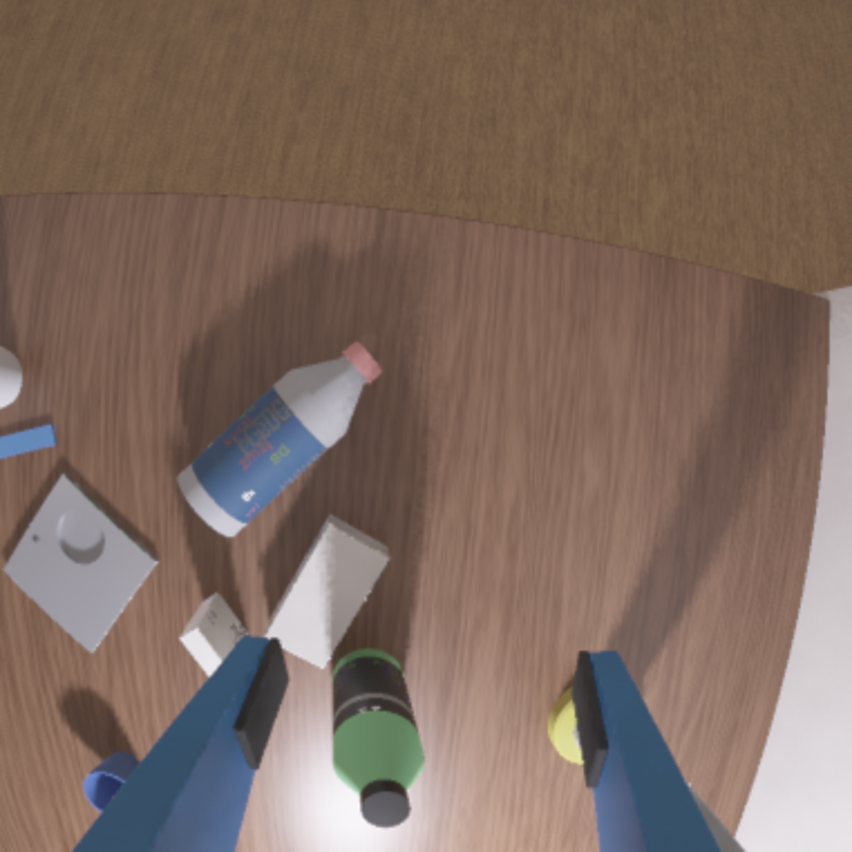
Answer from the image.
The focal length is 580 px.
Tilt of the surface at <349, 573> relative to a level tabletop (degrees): 0
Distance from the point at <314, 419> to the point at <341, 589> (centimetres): 13.0
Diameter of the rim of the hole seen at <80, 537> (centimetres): 4.6
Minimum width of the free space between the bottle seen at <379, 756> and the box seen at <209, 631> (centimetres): 7.8
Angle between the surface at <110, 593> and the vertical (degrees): 90
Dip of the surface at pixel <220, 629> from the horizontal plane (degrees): 90
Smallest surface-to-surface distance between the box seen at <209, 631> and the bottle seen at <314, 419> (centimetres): 6.0
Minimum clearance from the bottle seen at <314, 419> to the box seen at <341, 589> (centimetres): 4.0
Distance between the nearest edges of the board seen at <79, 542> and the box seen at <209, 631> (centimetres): 4.9
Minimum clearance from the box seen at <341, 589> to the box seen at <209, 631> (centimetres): 2.2
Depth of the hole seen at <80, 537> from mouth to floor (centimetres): 0.7
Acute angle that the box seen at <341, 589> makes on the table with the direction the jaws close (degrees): 60
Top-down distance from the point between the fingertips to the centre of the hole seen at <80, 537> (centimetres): 24.8
